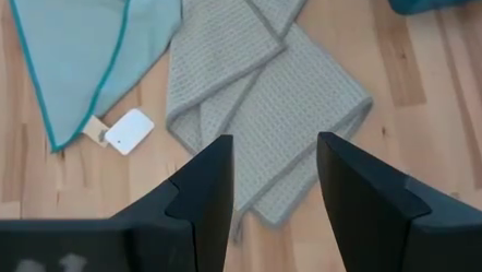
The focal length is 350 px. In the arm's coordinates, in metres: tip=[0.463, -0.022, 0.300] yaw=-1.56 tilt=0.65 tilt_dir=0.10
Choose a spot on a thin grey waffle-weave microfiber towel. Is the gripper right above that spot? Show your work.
Thin grey waffle-weave microfiber towel: pixel (261, 89)
Spot straight below the gripper: (270, 184)
Offset right in the picture ≈ -0.008 m
Offset up in the picture ≈ 0.109 m
Picture right, in the arm's axes = (cos(yaw), sin(yaw)) = (cos(-1.56), sin(-1.56)) = (0.011, -1.000)
Picture up, in the arm's axes = (-sin(yaw), cos(yaw)) = (1.000, 0.011)
Move = offset right × picture right + offset up × picture up = -0.008 × (0.011, -1.000) + 0.109 × (1.000, 0.011) = (0.109, 0.009) m
Target = tip + move = (0.463, -0.022) + (0.109, 0.009) = (0.572, -0.013) m
Length of the move = √(0.109² + 0.009²) = 0.109 m
Lined up (within 0.02 m)? 0.109 ≥ 0.02, so no
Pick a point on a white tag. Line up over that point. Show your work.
White tag: pixel (132, 128)
Spot straight below the gripper: (270, 184)
Offset right in the picture ≈ -0.160 m
Offset up in the picture ≈ 0.065 m
Picture right, in the arm's axes = (cos(yaw), sin(yaw)) = (cos(-1.56), sin(-1.56)) = (0.011, -1.000)
Picture up, in the arm's axes = (-sin(yaw), cos(yaw)) = (1.000, 0.011)
Move = offset right × picture right + offset up × picture up = -0.160 × (0.011, -1.000) + 0.065 × (1.000, 0.011) = (0.063, 0.161) m
Target = tip + move = (0.463, -0.022) + (0.063, 0.161) = (0.526, 0.139) m
Length of the move = √(0.063² + 0.161²) = 0.173 m
Lined up before the move (within 0.02 m)? 0.173 ≥ 0.02, so no
